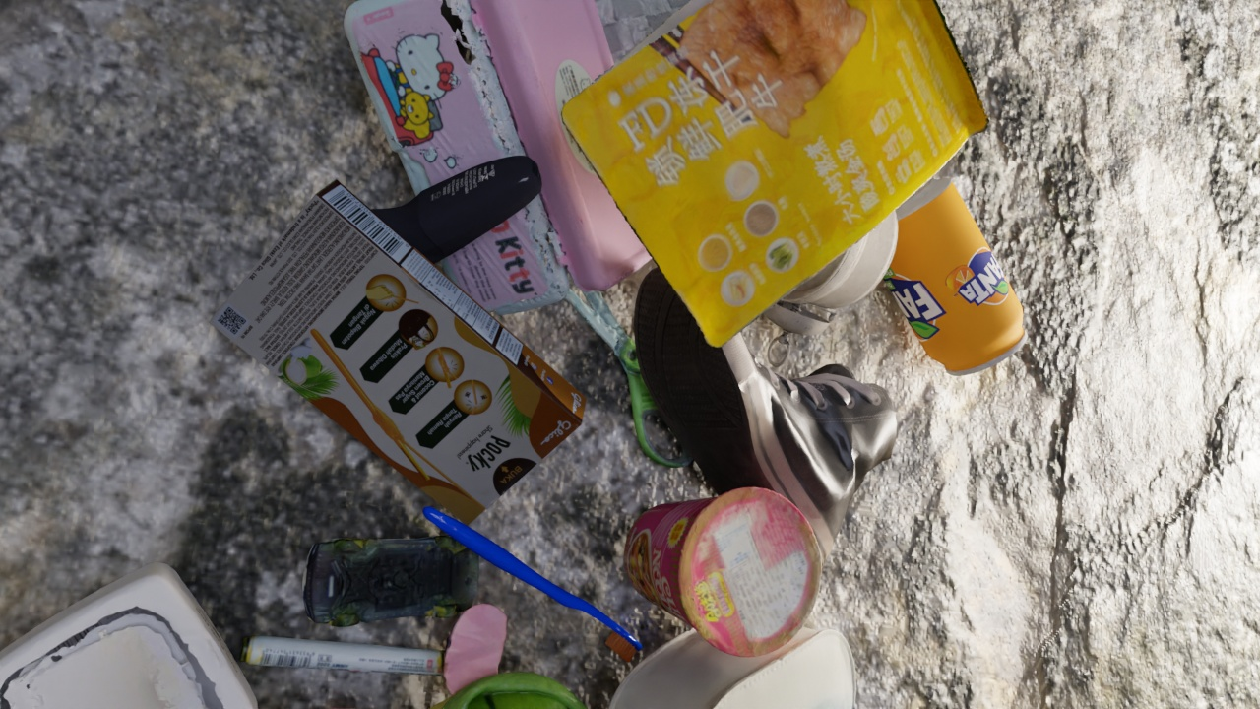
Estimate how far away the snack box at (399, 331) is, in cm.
51.3
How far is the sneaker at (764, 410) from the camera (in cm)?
60.4
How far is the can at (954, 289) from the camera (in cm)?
70.3
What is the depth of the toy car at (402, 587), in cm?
52.7
